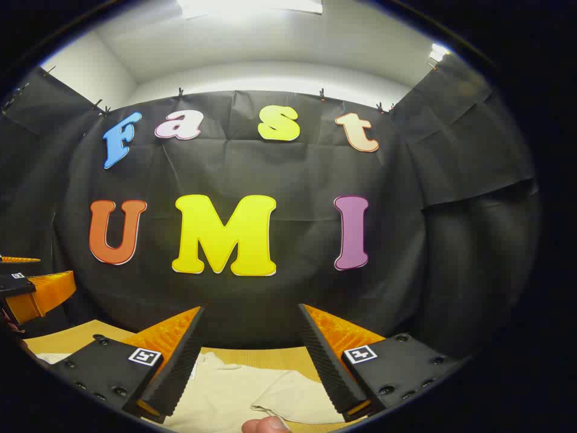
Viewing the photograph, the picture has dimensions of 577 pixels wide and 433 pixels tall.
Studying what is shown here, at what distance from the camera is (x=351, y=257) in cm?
68.4

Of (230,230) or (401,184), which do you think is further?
(401,184)

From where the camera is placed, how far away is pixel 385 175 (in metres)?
0.802

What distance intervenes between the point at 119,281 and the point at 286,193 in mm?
744

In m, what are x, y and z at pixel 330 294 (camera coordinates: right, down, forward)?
(0.164, 0.319, 0.644)

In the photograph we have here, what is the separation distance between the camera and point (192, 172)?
0.641 metres

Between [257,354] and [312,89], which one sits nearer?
[257,354]

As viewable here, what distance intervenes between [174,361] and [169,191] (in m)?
0.690

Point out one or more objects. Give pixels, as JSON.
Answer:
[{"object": "short sleeve", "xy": [299, 397]}, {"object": "garment", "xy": [227, 391]}]

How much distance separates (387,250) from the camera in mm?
721

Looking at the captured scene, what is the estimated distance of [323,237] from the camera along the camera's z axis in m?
0.675

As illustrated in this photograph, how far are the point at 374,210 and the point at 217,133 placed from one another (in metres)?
0.749

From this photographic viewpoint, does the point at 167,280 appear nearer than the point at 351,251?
Yes

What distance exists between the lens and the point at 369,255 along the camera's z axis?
2.308 feet

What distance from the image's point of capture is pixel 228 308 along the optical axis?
1.841 ft

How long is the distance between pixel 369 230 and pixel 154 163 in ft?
2.965

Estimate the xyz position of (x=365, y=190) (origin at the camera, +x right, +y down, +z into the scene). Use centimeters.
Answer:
(32.5, -12.3, 76.2)

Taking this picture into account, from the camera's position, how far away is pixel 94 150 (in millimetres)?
528
